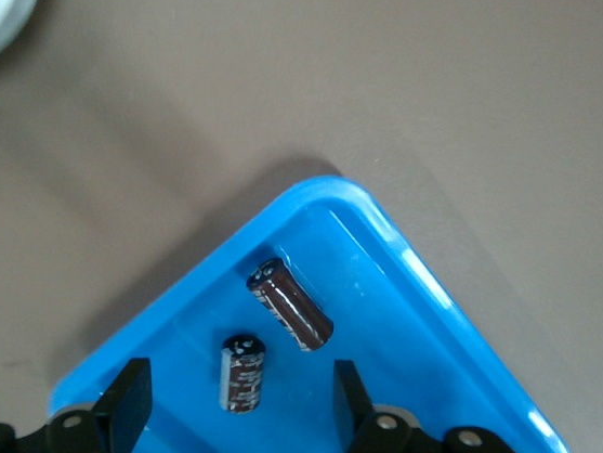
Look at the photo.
1. The dark brown capacitor near 272,282: does the gripper go up or down in its camera picture to point straight at it?
Up in the wrist-cam view.
2. How much lateral travel brings the tool tip in line with the dark brown capacitor near 272,282? (in cm)
Something like 1.3 centimetres to the right.
3. Along the approach axis only, how far from the fingertips to the dark brown capacitor near 272,282? (in cm)
The dark brown capacitor near 272,282 is 9.9 centimetres ahead.
4. In the approach direction, what's the distance between the fingertips and the small dark capacitor near 244,351? (in cm)
11.7 centimetres or so.
